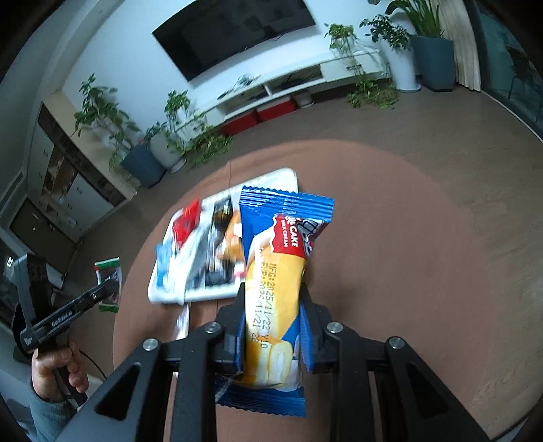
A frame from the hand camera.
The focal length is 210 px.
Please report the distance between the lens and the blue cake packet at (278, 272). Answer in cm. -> 10cm
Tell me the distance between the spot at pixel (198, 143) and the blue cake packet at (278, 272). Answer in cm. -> 230cm
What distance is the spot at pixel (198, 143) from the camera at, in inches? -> 79in
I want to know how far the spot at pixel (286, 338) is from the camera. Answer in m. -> 0.09m
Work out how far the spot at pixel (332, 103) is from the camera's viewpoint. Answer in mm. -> 1624mm
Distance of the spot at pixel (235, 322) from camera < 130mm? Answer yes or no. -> yes
